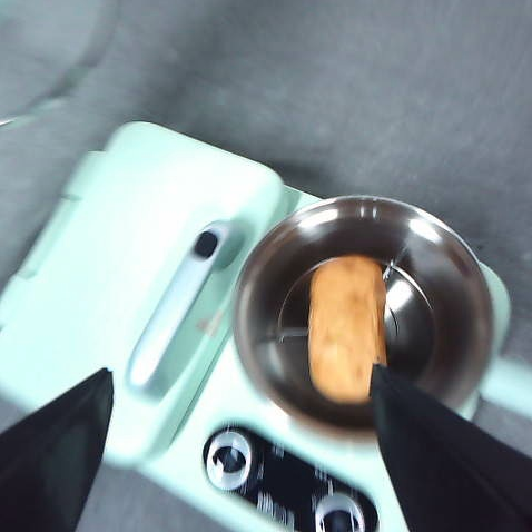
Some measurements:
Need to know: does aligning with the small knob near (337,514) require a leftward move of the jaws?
No
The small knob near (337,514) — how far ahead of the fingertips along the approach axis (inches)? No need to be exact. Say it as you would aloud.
Six inches
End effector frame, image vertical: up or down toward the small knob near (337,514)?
Down
